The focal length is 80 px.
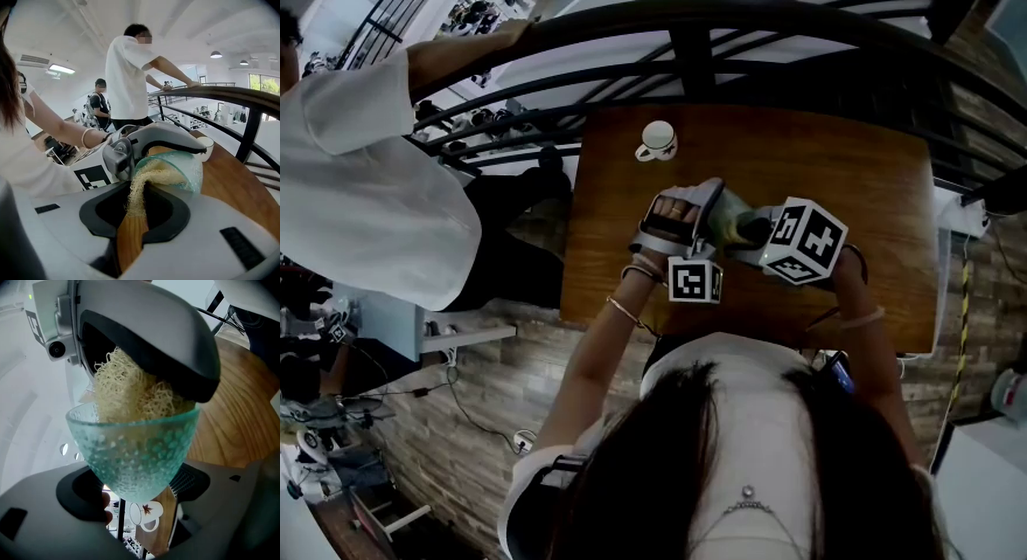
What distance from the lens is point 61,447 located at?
247.8 centimetres

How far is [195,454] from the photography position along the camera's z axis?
205 mm

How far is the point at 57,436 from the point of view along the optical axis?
2.82 meters

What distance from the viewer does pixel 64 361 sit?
3.563ft

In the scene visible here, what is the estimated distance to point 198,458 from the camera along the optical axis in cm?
19.3
